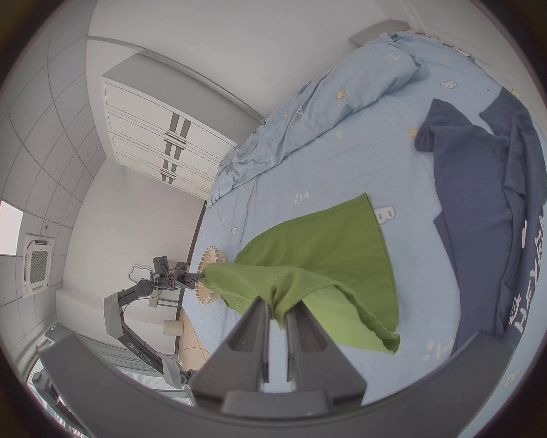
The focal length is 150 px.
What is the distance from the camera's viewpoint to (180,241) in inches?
126.59

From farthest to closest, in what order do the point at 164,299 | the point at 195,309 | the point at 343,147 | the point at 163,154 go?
the point at 164,299, the point at 163,154, the point at 195,309, the point at 343,147

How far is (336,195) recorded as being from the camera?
0.341 meters

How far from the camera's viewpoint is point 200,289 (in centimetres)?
65.2

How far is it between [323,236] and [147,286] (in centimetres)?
56.5

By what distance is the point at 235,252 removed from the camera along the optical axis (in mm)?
626

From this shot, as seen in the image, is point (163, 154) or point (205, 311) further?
point (163, 154)

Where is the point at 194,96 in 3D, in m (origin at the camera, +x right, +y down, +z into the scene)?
(-0.722, -1.129, 1.004)

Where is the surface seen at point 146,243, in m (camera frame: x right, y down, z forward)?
(-2.878, 0.532, 2.720)

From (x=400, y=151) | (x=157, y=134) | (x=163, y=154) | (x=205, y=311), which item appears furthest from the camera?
(x=163, y=154)

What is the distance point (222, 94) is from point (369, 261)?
1802mm

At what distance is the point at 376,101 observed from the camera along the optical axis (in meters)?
0.309

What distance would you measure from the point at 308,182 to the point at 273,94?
1.340m

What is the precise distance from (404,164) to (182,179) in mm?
2425

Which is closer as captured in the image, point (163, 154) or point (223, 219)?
point (223, 219)

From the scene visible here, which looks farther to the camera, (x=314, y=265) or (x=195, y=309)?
(x=195, y=309)

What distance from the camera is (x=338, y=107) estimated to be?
0.377 m

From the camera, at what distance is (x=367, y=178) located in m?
0.289

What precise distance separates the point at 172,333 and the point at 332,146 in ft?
13.147

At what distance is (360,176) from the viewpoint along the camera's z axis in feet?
0.996

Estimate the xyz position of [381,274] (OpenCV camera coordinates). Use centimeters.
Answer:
(18.3, 9.2, 20.6)

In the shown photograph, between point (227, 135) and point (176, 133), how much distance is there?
0.535 m

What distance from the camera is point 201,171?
1724 mm
